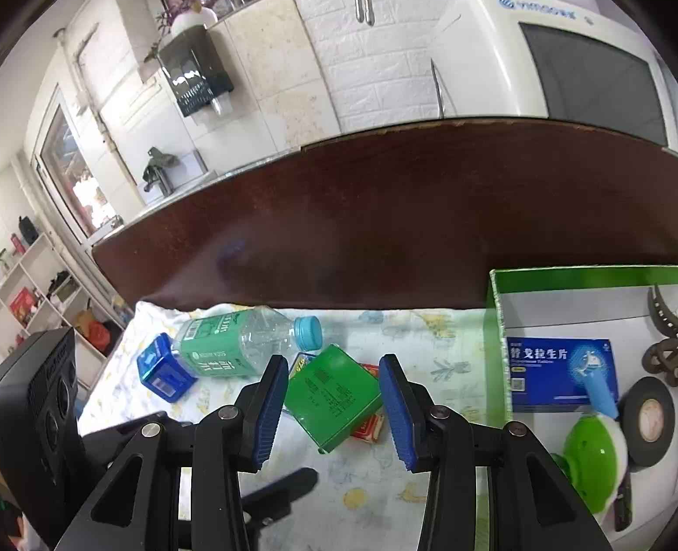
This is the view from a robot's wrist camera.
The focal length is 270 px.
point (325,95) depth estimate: 55.8 centimetres
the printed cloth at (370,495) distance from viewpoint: 13.5 centimetres
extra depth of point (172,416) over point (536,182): 10.2 centimetres
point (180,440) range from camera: 6.1 centimetres
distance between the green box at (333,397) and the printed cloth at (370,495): 7.7 centimetres
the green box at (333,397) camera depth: 16.5 centimetres
